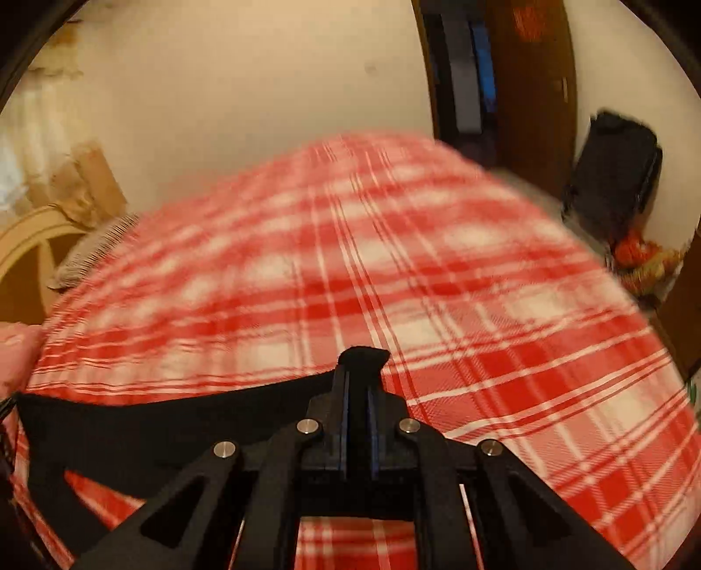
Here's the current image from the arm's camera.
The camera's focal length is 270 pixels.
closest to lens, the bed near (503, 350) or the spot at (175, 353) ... bed near (503, 350)
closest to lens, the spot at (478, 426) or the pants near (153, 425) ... spot at (478, 426)
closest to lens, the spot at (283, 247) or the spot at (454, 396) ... spot at (454, 396)
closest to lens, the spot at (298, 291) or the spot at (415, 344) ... spot at (415, 344)
